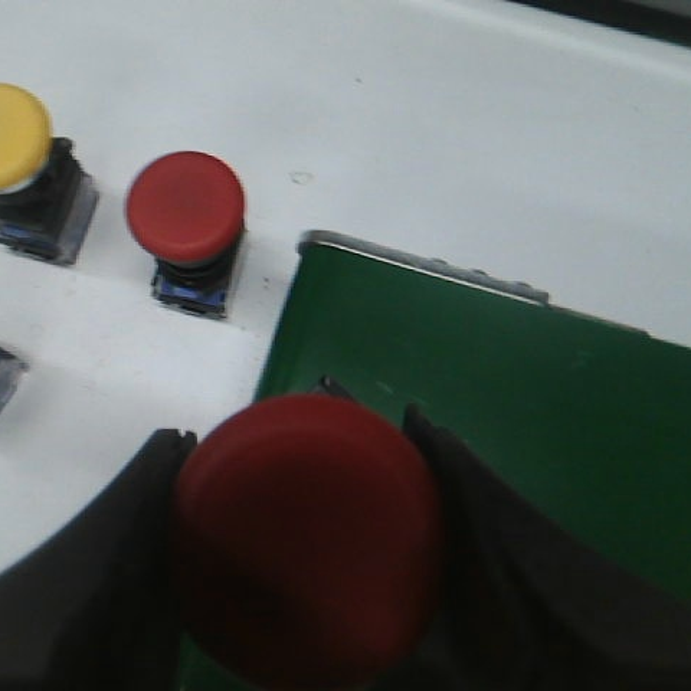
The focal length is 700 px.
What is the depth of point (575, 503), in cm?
20.7
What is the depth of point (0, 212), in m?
0.258
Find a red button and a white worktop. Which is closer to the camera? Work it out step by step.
Red button: pixel (308, 534), depth ≈ 9.5 cm
White worktop: pixel (439, 130), depth ≈ 31.7 cm
Comparison: 9.5 < 31.7
Closer to the camera: red button
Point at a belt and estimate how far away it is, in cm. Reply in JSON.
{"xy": [526, 434], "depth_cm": 21.2}
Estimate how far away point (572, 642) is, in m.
0.067
